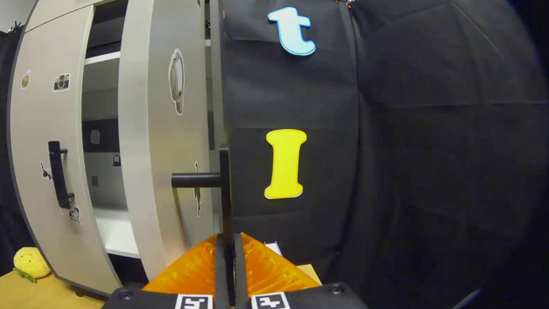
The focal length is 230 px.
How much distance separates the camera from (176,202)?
5.05 inches

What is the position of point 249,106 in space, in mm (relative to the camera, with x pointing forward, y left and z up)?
(775, 88, 196)

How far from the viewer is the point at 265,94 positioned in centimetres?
78.4

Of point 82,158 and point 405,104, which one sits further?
point 405,104

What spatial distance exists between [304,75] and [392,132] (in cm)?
42.3

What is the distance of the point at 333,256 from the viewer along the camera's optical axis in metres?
0.994

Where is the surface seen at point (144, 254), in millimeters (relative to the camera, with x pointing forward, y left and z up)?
(93, 66, -65)

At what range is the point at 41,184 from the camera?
0.833ft

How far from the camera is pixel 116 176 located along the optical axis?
0.571 metres

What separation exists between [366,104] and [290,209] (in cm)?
58.0

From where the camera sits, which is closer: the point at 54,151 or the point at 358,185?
the point at 54,151

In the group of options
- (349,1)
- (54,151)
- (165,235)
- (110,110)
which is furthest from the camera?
(349,1)

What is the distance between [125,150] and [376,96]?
2.953 feet

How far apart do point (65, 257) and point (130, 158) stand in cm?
54.5

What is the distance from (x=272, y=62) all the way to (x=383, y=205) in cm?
76.6

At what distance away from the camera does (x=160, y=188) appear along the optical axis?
0.100m

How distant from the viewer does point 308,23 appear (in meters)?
0.785

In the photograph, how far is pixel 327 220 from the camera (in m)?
0.943

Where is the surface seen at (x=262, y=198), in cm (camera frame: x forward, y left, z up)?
(84.9, 4.2, -19.8)

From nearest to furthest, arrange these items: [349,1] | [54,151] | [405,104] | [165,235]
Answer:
1. [165,235]
2. [54,151]
3. [405,104]
4. [349,1]

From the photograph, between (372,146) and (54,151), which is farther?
(372,146)

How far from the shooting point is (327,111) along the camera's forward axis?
2.813 feet

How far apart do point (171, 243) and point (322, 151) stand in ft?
2.666
